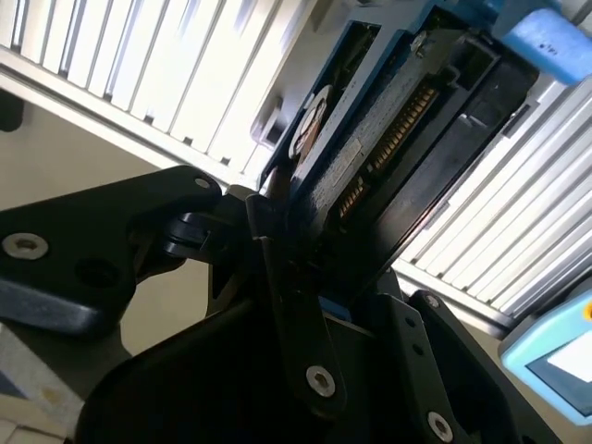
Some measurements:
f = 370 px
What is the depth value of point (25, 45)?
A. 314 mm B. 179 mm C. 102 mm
A
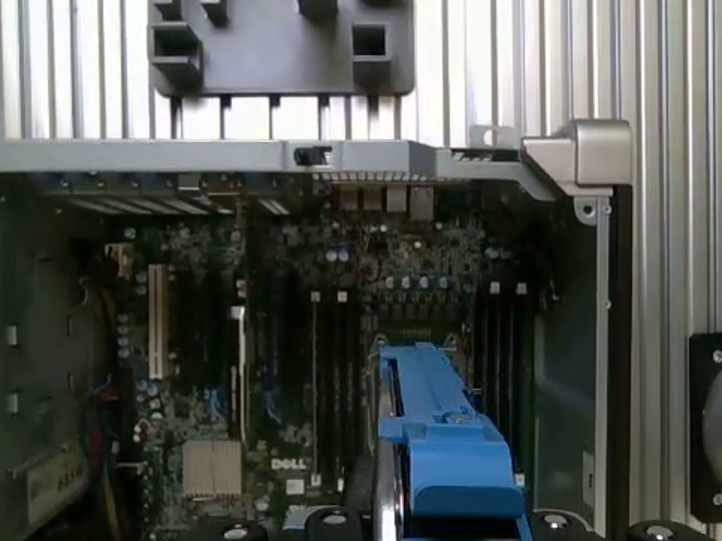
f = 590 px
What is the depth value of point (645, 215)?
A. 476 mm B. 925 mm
A
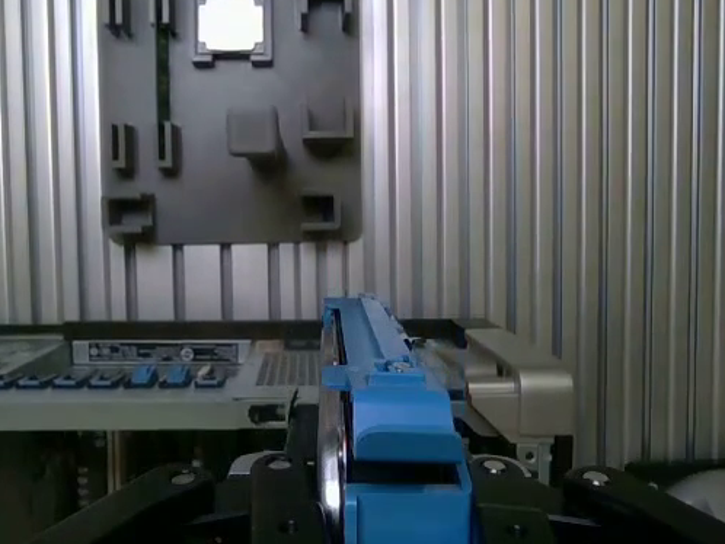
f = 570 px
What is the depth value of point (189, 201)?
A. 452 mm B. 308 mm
A
